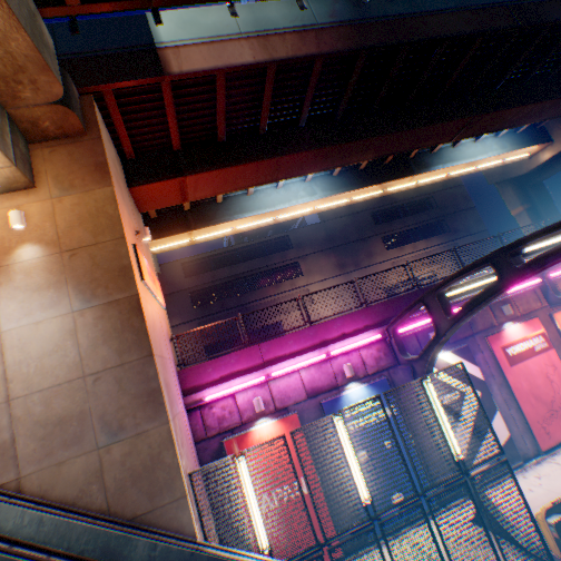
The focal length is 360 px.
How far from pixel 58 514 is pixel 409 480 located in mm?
7455

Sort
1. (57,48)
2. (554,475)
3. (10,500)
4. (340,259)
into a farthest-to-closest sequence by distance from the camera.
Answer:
(340,259)
(554,475)
(57,48)
(10,500)

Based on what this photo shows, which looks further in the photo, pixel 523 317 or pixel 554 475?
pixel 523 317

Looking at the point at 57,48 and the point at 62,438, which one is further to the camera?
the point at 57,48

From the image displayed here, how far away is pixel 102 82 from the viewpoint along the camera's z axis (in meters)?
9.85

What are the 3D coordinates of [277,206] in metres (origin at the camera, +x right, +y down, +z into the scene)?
(-0.19, -4.22, 19.67)

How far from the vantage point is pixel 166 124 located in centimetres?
1247

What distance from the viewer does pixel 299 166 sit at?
51.0 ft

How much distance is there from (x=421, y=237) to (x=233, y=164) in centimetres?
3114

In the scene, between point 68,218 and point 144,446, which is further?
point 68,218

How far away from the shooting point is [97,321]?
27.1 ft

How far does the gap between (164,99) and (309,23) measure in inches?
224

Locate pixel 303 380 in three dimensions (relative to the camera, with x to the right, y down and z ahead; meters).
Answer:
(0.78, 3.46, 12.97)

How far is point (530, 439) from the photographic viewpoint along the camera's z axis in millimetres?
13992

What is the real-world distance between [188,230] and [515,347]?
1557 centimetres

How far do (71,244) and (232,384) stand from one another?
22.2 ft

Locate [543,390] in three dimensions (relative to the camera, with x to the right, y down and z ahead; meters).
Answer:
(10.14, 4.15, 14.42)

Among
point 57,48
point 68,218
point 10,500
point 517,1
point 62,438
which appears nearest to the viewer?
point 10,500

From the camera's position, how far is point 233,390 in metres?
12.3

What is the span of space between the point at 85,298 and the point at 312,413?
8334 millimetres

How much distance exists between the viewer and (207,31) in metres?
10.9

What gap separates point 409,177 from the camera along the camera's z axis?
21.8 metres

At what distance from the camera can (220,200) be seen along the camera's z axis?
62.3 feet
